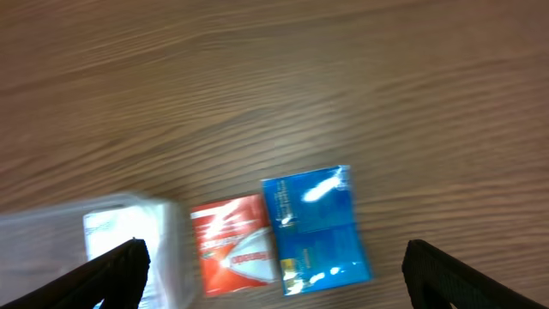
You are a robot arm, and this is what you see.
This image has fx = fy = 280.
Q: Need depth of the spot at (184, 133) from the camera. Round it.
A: around 32 centimeters
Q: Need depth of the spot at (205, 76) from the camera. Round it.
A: around 32 centimeters
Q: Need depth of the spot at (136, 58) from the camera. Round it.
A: around 33 centimeters
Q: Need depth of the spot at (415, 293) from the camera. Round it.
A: around 9 centimeters
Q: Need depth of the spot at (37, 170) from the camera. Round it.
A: around 33 centimeters
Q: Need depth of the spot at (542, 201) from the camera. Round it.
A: around 27 centimeters
